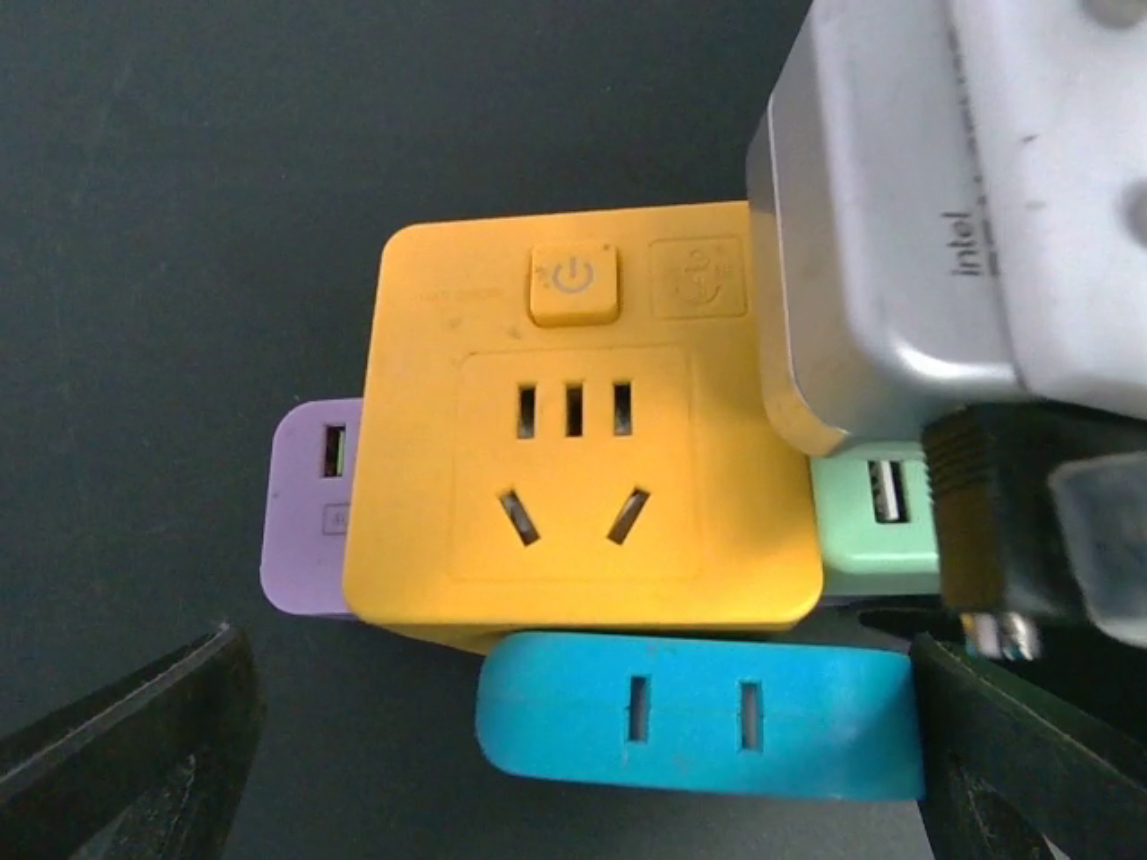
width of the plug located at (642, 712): 1.7 cm
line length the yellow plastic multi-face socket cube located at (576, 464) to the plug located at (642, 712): 3.2 cm
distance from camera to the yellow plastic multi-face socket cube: 9.1 cm
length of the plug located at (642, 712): 5.4 cm
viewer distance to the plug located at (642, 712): 8.6 cm
